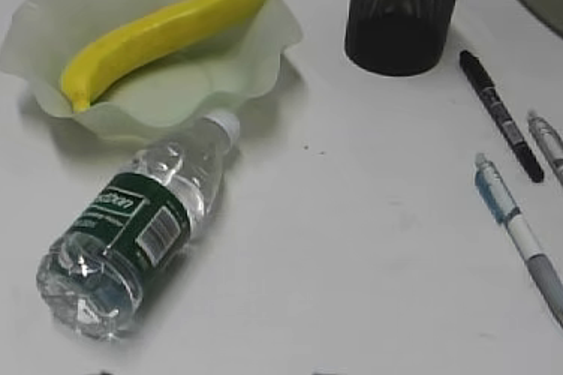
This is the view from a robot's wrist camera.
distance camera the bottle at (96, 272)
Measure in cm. 37.9 centimetres
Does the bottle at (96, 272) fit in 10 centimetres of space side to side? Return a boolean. true
